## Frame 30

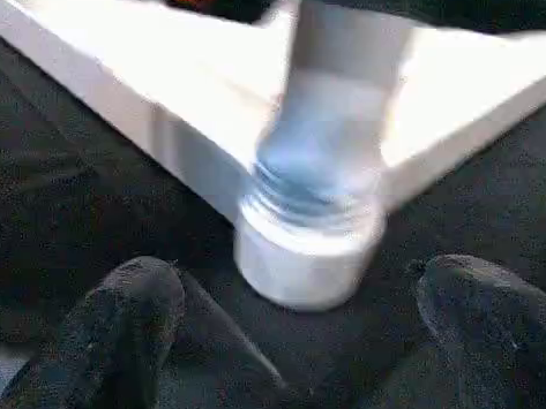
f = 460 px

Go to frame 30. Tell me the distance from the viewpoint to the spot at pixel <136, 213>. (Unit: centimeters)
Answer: 24.6 cm
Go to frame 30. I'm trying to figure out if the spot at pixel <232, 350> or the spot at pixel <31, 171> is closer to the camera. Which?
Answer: The spot at pixel <232, 350>
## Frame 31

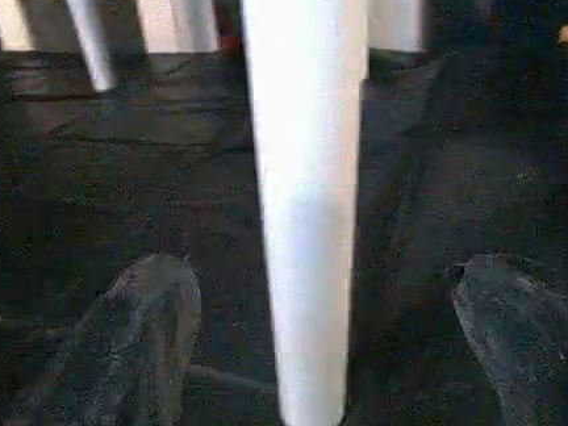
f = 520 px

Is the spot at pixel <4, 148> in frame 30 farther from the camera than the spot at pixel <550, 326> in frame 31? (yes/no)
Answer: Yes
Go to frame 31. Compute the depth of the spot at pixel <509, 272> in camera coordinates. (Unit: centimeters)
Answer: 8.5 cm
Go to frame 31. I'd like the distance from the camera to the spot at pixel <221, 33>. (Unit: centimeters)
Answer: 73.0 cm
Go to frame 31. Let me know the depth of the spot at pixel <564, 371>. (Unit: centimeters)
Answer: 6.7 cm
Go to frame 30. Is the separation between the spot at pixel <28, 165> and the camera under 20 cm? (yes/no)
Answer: No
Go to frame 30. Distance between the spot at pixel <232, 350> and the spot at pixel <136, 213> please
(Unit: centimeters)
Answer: 9.8 cm
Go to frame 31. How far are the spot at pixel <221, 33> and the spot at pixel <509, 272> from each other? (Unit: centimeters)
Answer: 70.6 cm
